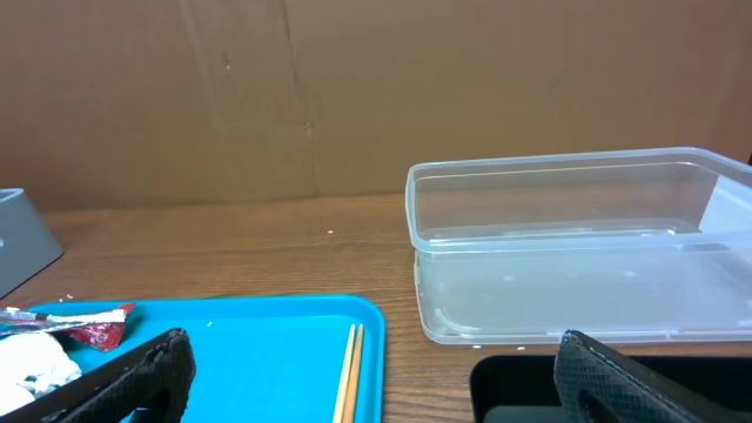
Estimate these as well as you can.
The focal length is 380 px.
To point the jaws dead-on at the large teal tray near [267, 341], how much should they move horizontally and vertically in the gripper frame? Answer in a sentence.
It's 10.0 centimetres left and 19.0 centimetres down.
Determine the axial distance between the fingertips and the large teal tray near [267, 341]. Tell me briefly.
The large teal tray near [267, 341]: 20.2 centimetres.
